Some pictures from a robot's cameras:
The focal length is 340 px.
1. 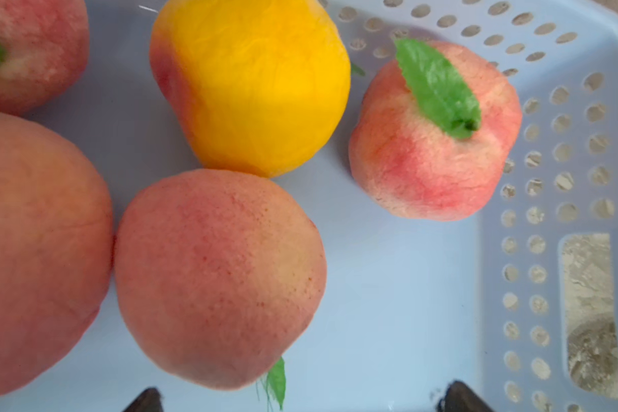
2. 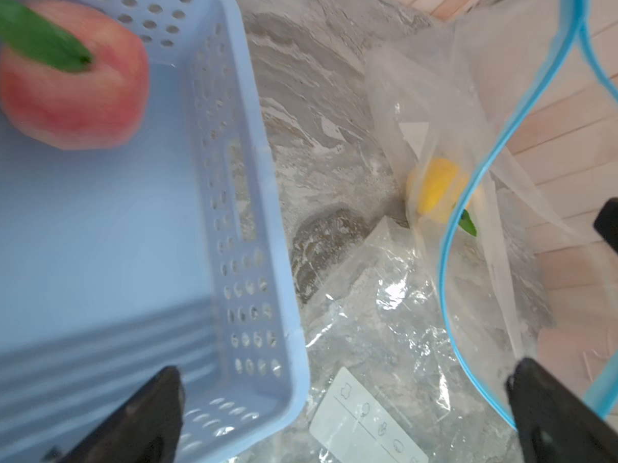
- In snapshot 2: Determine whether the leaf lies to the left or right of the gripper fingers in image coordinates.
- left
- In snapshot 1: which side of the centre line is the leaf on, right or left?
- right
